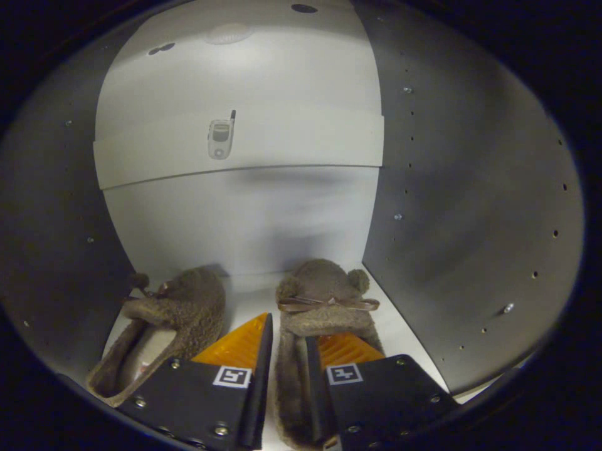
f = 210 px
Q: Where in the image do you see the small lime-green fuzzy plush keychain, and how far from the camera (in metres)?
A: I can't see the small lime-green fuzzy plush keychain here.
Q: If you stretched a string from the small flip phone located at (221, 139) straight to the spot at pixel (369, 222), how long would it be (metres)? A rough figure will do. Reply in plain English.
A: The direct distance between the small flip phone located at (221, 139) and the spot at pixel (369, 222) works out to 0.20 m.
